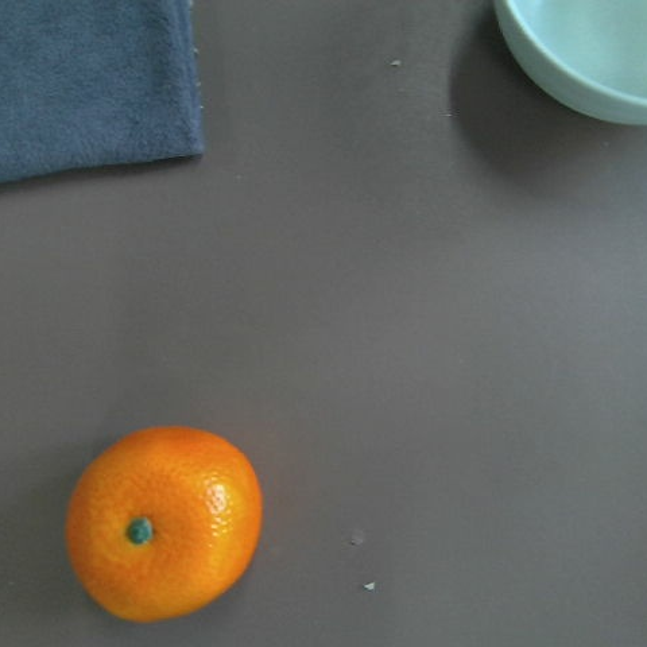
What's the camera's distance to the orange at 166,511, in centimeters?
22.2 cm, roughly.

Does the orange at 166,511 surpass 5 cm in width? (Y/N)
Y

